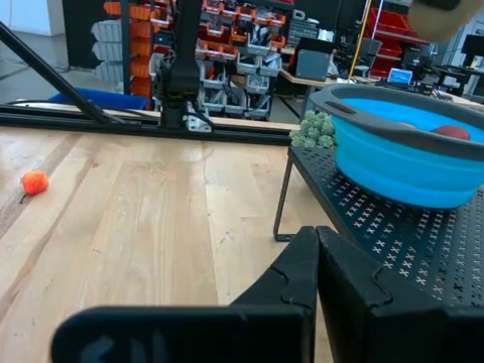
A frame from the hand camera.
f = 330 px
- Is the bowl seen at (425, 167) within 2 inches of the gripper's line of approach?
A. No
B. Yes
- A
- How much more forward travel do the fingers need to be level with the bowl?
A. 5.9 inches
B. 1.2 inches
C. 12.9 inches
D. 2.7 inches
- A
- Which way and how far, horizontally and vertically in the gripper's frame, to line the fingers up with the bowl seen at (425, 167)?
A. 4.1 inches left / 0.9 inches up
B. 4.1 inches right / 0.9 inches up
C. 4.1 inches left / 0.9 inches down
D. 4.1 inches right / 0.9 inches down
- D
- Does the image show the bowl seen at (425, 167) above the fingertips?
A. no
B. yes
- B
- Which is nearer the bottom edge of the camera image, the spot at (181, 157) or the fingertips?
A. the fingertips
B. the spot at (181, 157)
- A
